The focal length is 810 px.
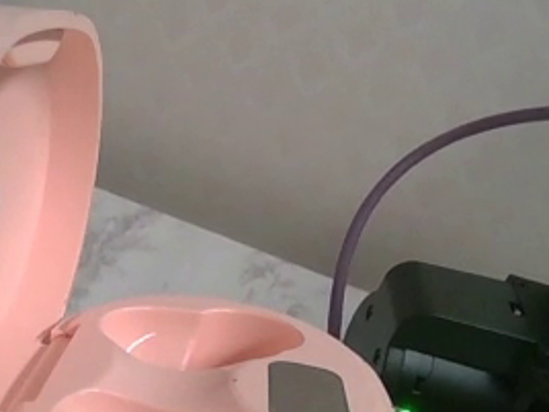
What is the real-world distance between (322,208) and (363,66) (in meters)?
0.144

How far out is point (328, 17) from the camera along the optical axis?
2.336 ft

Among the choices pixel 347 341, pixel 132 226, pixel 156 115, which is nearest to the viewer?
pixel 347 341

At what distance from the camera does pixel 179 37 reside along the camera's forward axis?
0.763 m

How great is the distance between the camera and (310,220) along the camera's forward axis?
798 millimetres

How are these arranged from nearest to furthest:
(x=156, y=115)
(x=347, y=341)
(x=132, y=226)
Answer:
(x=347, y=341) < (x=132, y=226) < (x=156, y=115)

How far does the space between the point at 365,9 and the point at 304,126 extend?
120 millimetres

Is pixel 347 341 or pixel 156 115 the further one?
pixel 156 115

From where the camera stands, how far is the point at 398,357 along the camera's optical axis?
30.4cm

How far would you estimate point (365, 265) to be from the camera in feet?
2.623

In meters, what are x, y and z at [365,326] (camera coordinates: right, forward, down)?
(0.037, 0.332, 0.050)

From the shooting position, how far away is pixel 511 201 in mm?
728

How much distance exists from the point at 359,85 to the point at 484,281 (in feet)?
1.379

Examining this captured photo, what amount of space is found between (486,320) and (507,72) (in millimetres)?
422

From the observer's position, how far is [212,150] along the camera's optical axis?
80.2 centimetres

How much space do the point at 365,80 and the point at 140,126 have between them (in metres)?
0.236

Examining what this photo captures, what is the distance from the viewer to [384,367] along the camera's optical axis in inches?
11.98

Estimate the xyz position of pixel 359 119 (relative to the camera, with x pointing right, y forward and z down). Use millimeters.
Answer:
(75, 741, -76)

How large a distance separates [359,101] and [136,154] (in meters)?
0.242

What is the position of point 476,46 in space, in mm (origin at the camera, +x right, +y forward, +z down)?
(163, 684, -129)

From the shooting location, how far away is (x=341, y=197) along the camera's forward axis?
2.557ft

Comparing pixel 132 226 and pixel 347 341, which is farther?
pixel 132 226
